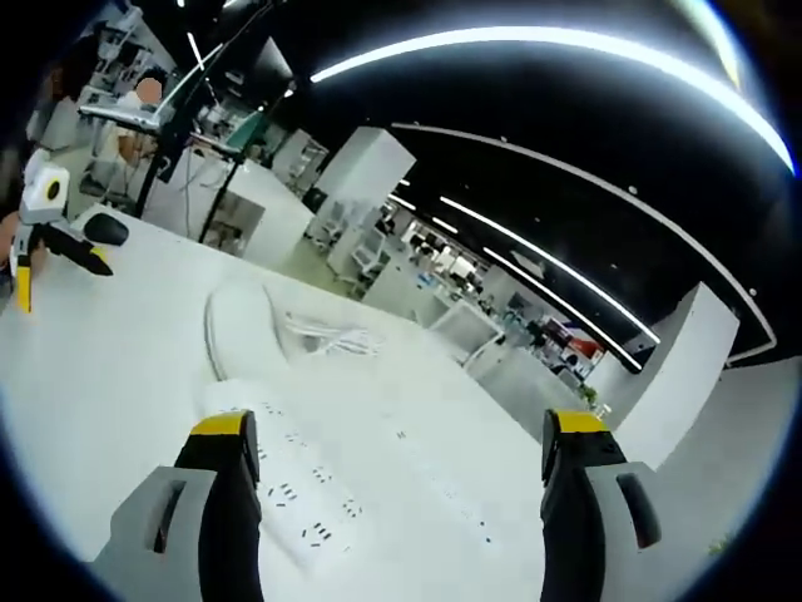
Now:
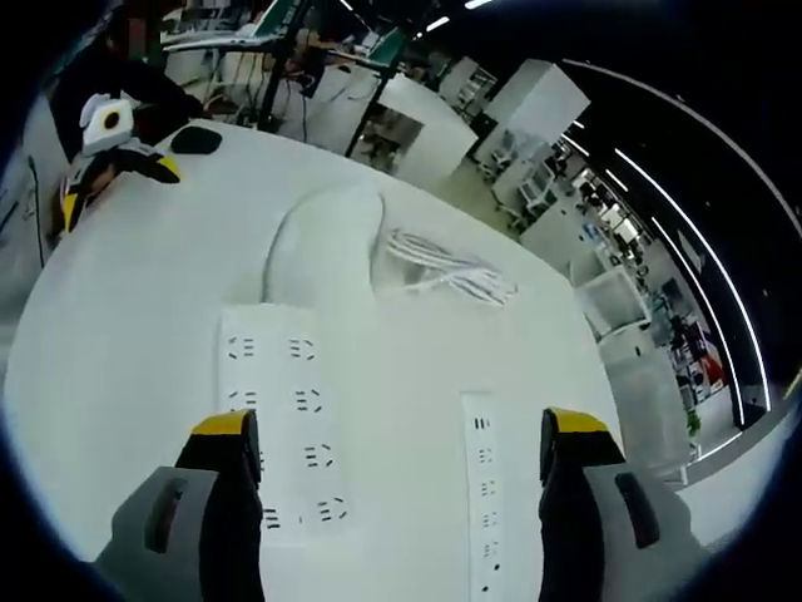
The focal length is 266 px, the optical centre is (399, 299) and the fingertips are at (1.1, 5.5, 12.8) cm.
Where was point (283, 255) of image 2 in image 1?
[220, 344]
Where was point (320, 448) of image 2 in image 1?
[319, 469]
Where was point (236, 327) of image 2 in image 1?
[217, 401]
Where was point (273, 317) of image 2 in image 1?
[239, 389]
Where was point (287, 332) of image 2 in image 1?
[255, 398]
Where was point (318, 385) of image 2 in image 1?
[295, 428]
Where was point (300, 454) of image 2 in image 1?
[308, 475]
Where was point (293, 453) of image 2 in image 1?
[302, 475]
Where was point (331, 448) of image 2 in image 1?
[326, 467]
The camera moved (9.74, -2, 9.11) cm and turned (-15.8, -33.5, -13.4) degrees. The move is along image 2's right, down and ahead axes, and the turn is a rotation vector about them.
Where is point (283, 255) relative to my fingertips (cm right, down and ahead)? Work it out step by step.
Same point in image 1: (220, 344)
Lens distortion: too large to triangulate
Estimated depth ≈ 29.5 cm
Right of the camera ≈ -13.9 cm
Down from the camera ≈ -5.4 cm
Offset = (right, down, depth) - fingertips = (-13.9, -5.4, 29.5) - (1.1, 5.5, 12.8) = (-15.0, -10.9, 16.7) cm
Between the fingers? no
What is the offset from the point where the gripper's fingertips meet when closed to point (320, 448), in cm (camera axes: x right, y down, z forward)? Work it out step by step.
Same point in image 1: (319, 469)
Lens distortion: too large to triangulate
Estimated depth ≈ 17.3 cm
Right of the camera ≈ -6.0 cm
Down from the camera ≈ 11.3 cm
Offset = (right, down, depth) - fingertips = (-6.0, 11.3, 17.3) - (1.1, 5.5, 12.8) = (-7.1, 5.8, 4.5) cm
Between the fingers? no
